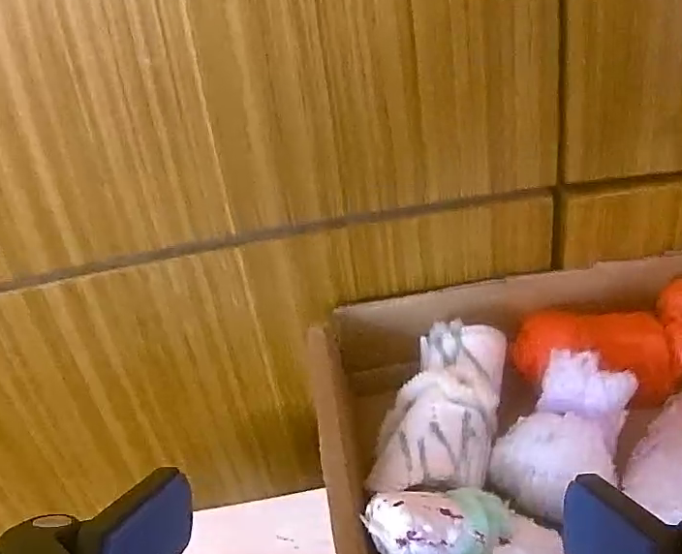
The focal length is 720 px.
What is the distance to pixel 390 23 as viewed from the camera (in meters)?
0.255

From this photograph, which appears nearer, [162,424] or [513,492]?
[513,492]

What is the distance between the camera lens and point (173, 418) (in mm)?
344

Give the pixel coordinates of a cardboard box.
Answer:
(345, 426)

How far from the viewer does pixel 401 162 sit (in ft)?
0.945

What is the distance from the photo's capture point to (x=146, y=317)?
12.32 inches

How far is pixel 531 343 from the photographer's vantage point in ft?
0.982

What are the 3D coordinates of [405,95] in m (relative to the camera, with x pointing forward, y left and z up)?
(0.273, -0.024, 0.071)

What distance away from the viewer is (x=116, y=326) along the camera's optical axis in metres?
0.313

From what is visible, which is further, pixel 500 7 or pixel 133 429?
pixel 133 429

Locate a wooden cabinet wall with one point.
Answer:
(190, 1)

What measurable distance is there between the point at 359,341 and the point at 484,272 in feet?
0.211

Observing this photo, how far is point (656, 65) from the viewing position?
0.896ft

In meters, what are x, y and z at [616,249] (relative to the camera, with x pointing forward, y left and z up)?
(0.319, -0.128, 0.014)

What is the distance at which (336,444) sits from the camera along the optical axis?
0.860 feet

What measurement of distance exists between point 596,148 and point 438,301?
3.82 inches

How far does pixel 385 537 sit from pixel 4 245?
0.196 m

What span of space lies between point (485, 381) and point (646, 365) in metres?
0.073
